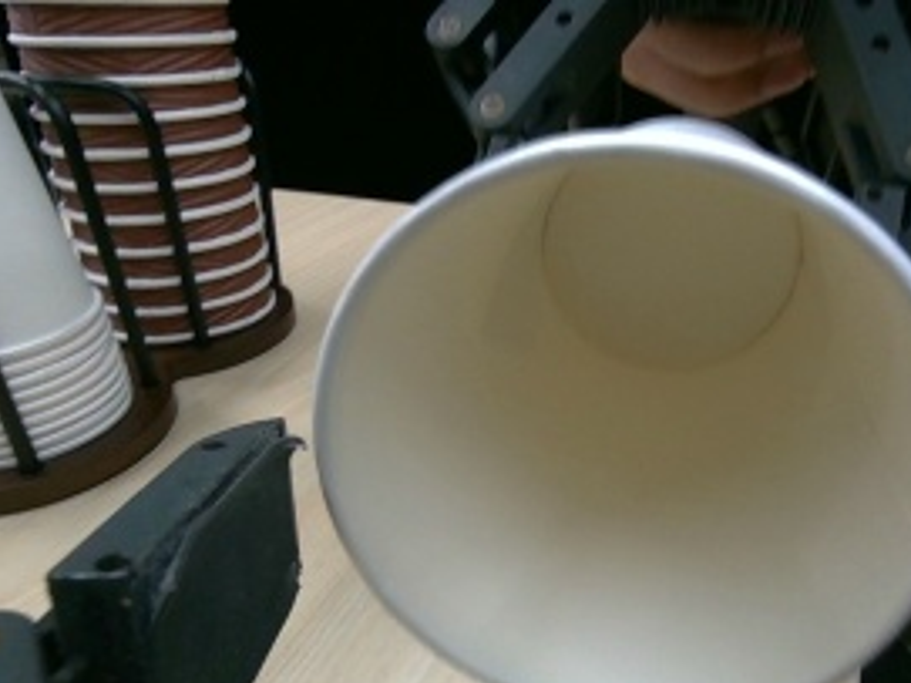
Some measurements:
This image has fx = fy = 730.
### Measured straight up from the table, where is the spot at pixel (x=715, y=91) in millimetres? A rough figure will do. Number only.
138

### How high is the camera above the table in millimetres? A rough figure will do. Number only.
171

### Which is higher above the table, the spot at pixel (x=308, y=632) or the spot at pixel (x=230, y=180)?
spot at pixel (x=230, y=180)

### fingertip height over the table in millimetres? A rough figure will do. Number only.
104

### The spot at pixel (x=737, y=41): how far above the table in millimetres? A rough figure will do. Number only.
151

